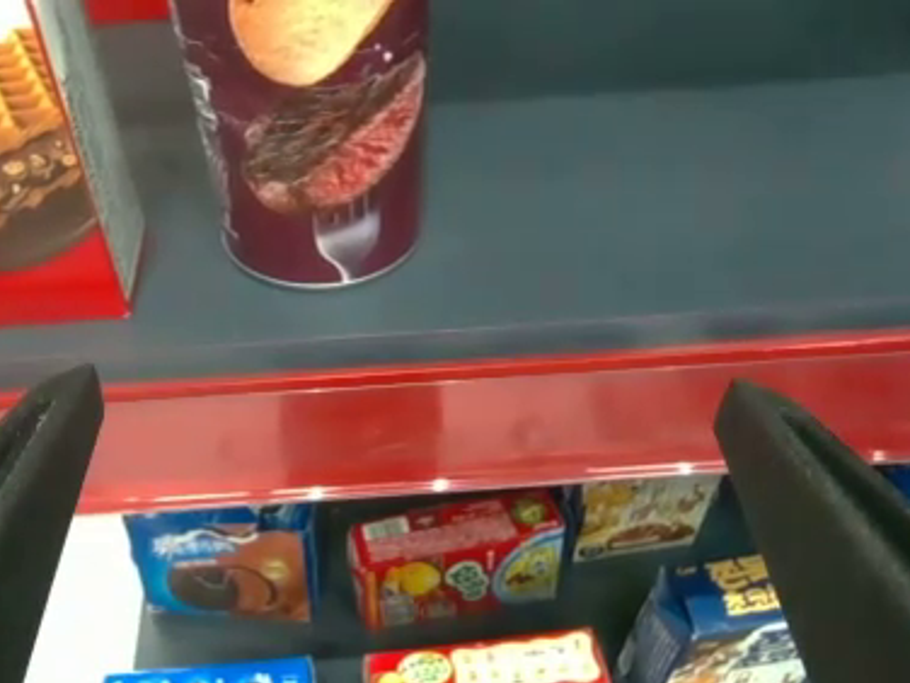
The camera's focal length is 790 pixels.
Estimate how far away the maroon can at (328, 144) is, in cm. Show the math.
Real size ≈ 5.7 cm
Edge pixels: (206, 144), (422, 144)
Apparent size = 422 - 206 = 216 px
Distance from the camera = focal length × real size / apparent size = 790 × 5.7 / 216 = 20.8 cm
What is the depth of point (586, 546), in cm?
54.3
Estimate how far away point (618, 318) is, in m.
0.221
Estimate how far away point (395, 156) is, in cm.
20.7
